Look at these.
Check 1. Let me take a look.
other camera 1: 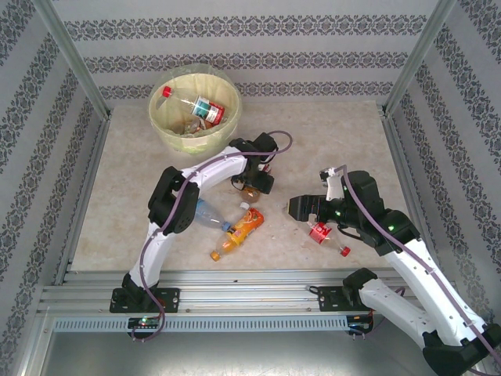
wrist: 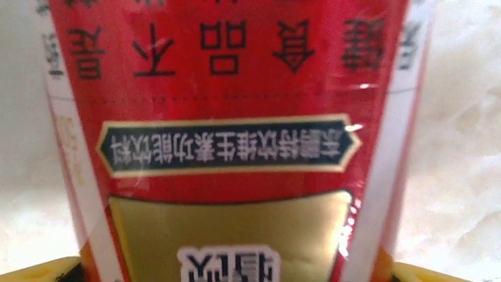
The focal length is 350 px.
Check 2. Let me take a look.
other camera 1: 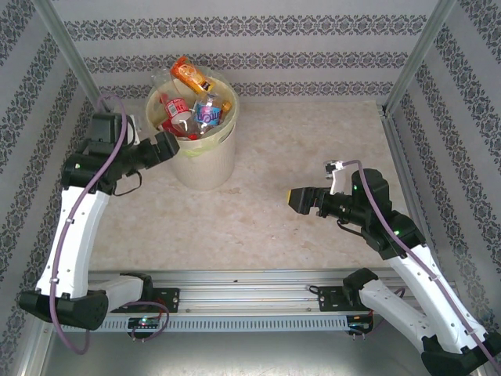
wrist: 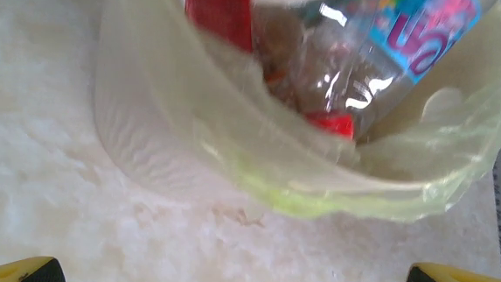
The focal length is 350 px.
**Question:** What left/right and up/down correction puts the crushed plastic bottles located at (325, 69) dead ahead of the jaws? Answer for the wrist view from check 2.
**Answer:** 5.2 cm right; 2.8 cm up

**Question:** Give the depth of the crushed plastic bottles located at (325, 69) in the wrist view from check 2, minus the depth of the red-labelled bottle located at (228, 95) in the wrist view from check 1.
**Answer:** 14.5 cm

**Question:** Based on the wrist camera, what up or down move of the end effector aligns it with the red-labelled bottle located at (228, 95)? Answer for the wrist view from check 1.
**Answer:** 5.7 cm up

